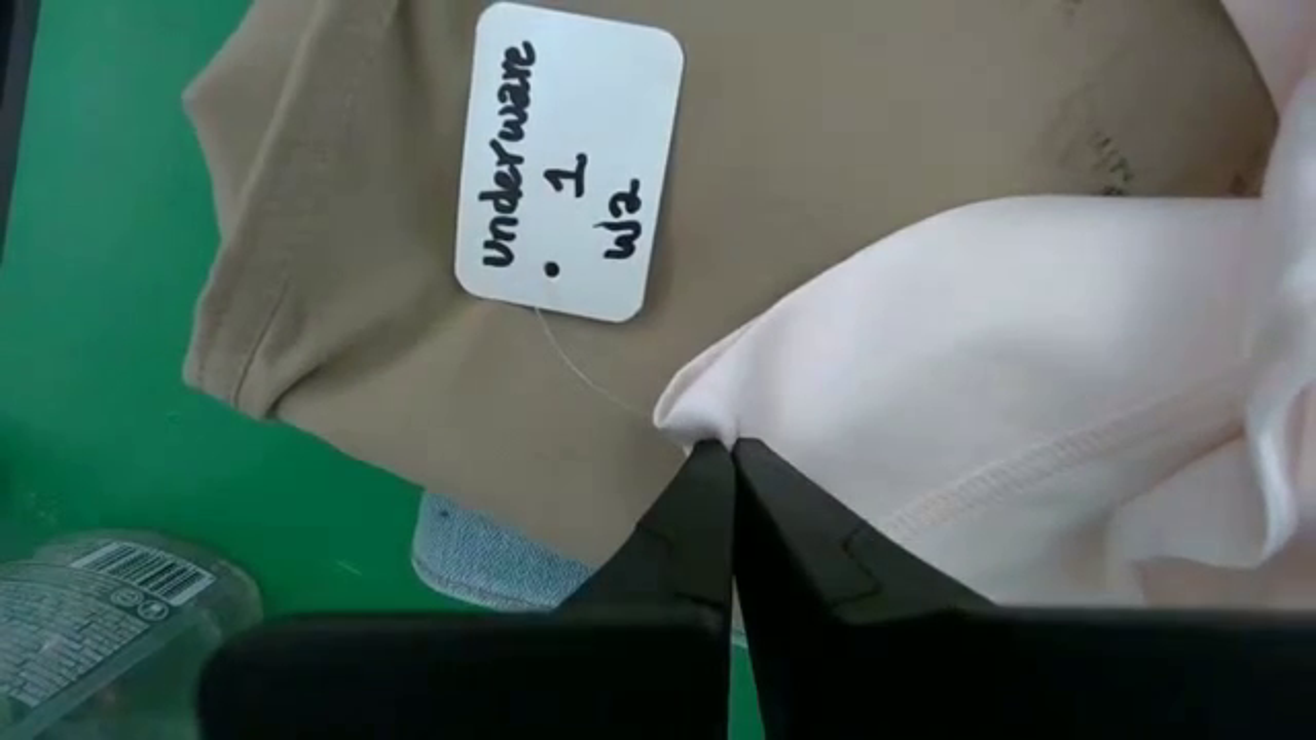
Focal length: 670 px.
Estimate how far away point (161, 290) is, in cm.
20.1
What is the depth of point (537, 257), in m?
0.120
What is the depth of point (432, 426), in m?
0.120
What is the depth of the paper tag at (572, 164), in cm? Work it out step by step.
Actual size ≈ 3.6 cm
Opposite edges: (464, 147), (665, 179)
Size in the image = √((665 - 464)² + (179 - 147)²) = 204 px
Depth = focal length × actual size / size in the image = 670 × 3.6 / 204 = 11.8 cm
